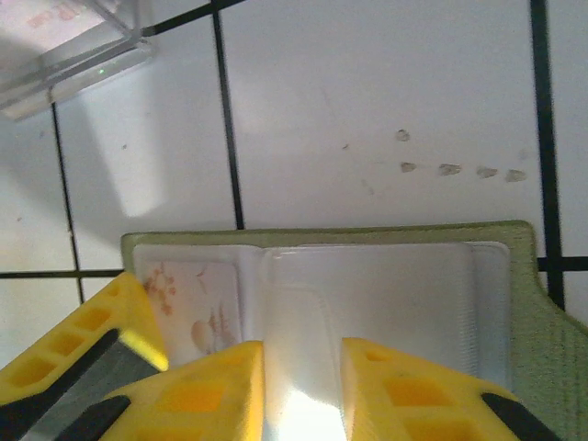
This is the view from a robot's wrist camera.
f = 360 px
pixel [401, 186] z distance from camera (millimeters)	114
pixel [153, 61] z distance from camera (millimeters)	148
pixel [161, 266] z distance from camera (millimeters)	150
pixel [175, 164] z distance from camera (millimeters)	149
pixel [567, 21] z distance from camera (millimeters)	93
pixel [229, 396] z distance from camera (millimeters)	63
